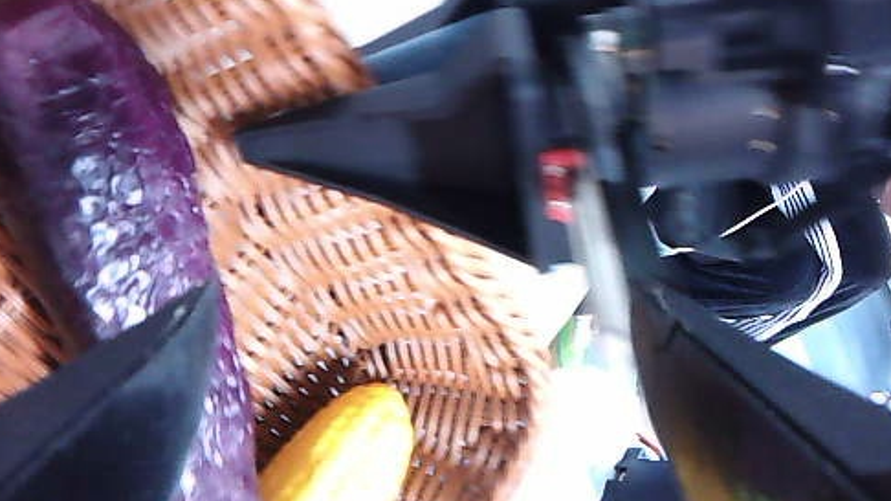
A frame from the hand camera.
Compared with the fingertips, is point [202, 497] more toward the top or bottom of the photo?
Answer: bottom
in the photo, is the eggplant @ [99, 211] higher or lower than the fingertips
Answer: higher
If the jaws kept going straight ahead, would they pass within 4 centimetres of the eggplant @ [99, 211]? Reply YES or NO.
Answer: NO
